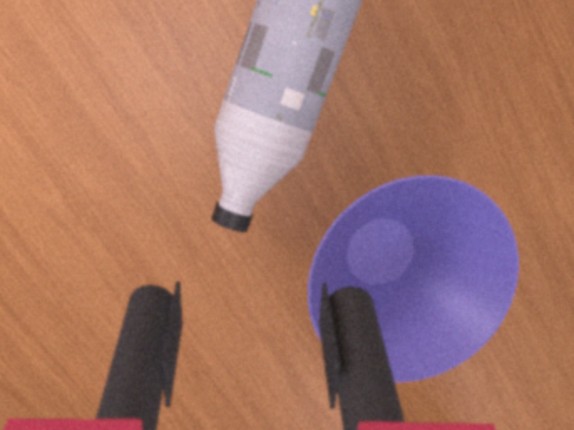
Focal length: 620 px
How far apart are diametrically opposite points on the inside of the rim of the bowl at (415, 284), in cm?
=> 16
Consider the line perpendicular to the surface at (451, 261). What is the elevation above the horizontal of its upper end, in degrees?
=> 35
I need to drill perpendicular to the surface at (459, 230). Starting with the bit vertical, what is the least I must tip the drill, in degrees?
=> 55
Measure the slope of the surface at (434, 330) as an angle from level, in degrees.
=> 55
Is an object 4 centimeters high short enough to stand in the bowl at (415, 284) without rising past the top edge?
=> Yes
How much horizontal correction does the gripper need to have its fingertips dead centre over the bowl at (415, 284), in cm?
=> 21
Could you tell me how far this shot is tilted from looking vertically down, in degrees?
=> 20
